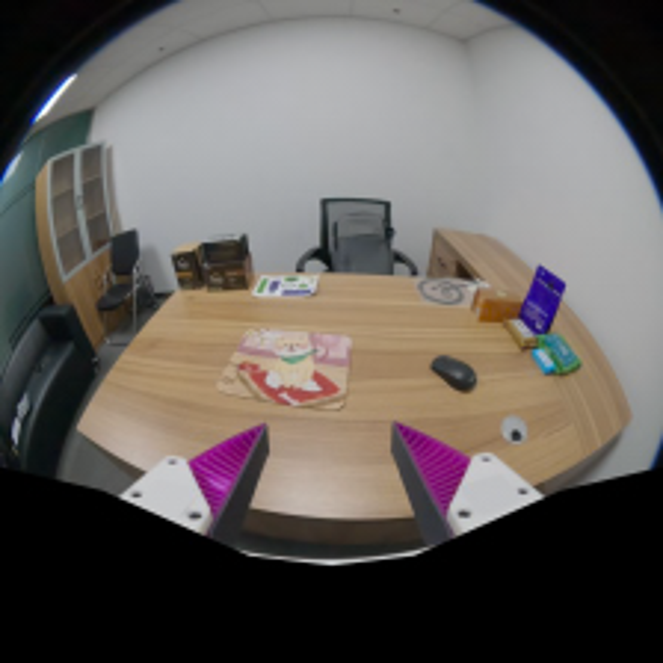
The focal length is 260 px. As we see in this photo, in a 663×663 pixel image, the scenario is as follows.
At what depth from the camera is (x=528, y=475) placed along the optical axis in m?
0.30

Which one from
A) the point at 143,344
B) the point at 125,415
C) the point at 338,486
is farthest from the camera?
the point at 143,344

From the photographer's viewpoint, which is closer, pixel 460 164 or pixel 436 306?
pixel 436 306

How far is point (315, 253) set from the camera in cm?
143.9

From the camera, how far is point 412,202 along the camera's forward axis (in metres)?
1.68

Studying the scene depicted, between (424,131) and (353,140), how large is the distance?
52.3 centimetres

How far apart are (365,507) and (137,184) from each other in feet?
8.75

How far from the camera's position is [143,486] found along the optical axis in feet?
0.21

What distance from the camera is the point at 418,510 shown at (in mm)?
89

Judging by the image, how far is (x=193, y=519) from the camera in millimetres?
58

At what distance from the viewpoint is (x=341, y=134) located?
1398 millimetres

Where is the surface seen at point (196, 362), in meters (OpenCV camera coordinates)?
(-0.310, 0.074, 0.535)

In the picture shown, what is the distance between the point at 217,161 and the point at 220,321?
160.1cm

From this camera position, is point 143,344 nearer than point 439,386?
No

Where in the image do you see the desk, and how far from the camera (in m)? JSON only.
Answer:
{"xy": [179, 401], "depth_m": 0.447}

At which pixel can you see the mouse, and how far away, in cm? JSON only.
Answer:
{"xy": [454, 371], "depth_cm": 48.1}

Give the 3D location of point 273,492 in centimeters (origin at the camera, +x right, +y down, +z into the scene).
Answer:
(-8.7, 24.2, 32.4)

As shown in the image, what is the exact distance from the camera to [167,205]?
1677mm

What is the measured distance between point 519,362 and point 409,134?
1.67 metres
